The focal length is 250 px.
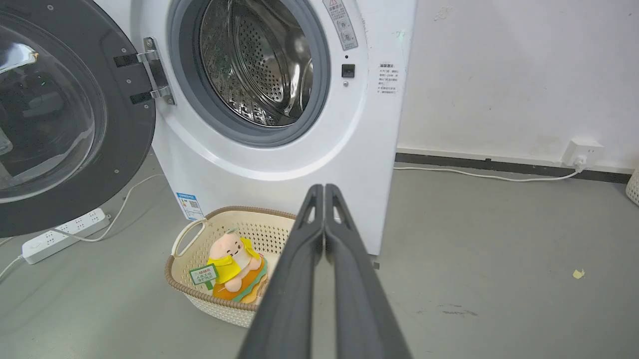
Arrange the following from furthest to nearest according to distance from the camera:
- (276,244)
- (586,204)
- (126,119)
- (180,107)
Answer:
(586,204), (276,244), (180,107), (126,119)

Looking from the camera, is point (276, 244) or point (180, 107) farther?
point (276, 244)

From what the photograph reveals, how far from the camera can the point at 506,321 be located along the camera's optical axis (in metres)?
0.513

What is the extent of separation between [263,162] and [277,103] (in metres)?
0.389

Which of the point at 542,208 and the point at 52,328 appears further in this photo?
the point at 542,208

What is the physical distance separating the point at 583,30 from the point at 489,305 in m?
0.826

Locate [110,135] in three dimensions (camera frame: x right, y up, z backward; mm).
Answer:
(-413, 80, -477)

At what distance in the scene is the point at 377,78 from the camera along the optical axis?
397mm

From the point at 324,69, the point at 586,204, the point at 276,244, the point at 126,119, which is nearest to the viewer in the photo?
the point at 324,69

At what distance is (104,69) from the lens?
43.5cm

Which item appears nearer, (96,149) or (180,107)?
(96,149)

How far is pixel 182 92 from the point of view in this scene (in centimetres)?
53.8

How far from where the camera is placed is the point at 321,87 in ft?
1.472

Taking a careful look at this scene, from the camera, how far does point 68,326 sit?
0.542 m

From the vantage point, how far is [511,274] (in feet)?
1.972

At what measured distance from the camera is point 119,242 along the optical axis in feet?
2.488

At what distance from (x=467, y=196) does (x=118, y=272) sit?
3.658 ft

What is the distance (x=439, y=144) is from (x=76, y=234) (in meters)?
1.322

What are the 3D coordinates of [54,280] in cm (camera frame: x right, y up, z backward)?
(-73.7, -29.5, -64.7)

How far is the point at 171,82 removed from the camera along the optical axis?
1.738 feet

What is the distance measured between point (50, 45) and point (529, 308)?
41.17 inches

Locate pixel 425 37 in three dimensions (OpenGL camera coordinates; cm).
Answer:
(35.1, 45.3, -79.1)

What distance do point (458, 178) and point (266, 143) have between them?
77.1 cm
